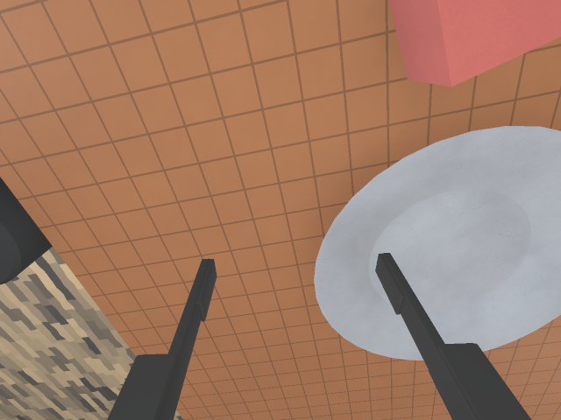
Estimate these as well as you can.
Query: Based on this photo, what's the distance between the plate @ x=451, y=242 and the block @ x=469, y=35 (centimeters)?
Result: 15.2 centimetres
Query: Does the block @ x=469, y=35 fall at a range of less than 5.6 centimetres from the camera? True or false?
Result: False
Query: Which one is closer to the lens, pixel x=53, y=315 or pixel x=277, y=171, in this image?
Result: Pixel x=277, y=171
Query: Is the plate @ x=451, y=242 at less than 50 centimetres from the camera? True or false?
Result: True
Query: how far between pixel x=216, y=97 and pixel x=260, y=320
Give it in centimeters.
Result: 20.1 centimetres
Query: Report the depth value at pixel x=260, y=320. Give it in centimeters.
Result: 26.2 centimetres
